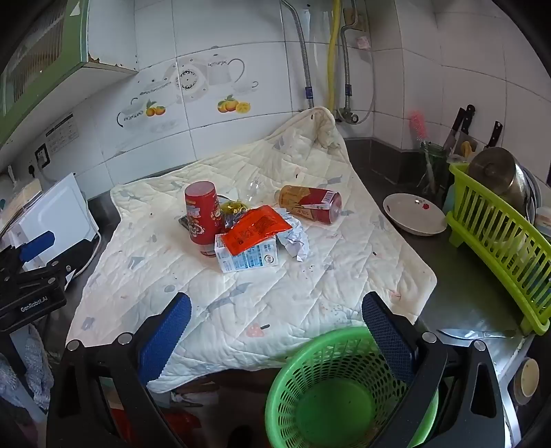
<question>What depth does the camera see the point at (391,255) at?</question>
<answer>approx. 374 mm</answer>
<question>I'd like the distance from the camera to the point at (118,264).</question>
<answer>approx. 430 mm</answer>
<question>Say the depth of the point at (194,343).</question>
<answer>approx. 281 mm</answer>
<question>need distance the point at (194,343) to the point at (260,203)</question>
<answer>approx. 401 mm</answer>
